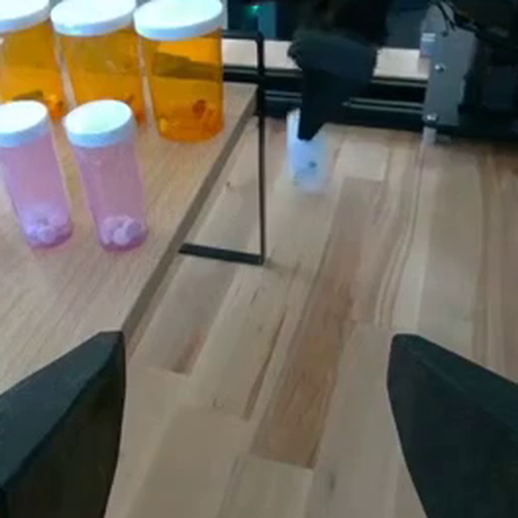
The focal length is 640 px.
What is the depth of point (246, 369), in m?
0.410
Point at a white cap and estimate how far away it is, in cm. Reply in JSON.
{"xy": [87, 14], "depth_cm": 32.8}
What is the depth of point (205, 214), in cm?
53.9
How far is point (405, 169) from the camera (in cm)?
56.5
